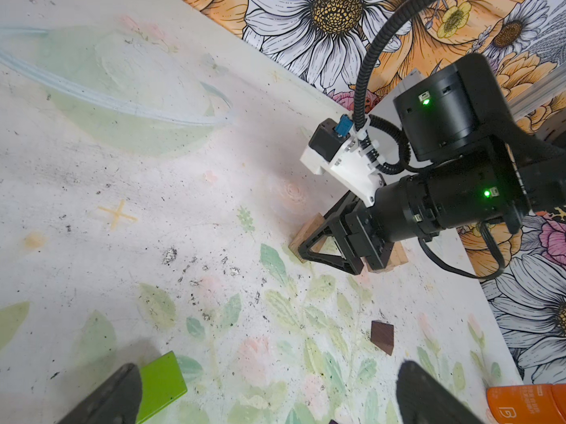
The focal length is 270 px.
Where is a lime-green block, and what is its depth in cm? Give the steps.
Position in the image: (162, 383)
Endpoints: (140, 369), (166, 406)
Apparent size = √((166 − 140)² + (406 − 369)²) = 45 px
True size ≈ 3.0 cm
Depth = focal length × true size / apparent size = 270 × 3.0 / 45 = 18.0 cm
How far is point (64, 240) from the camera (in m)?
0.222
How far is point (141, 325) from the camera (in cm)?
22.5
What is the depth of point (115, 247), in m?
0.241
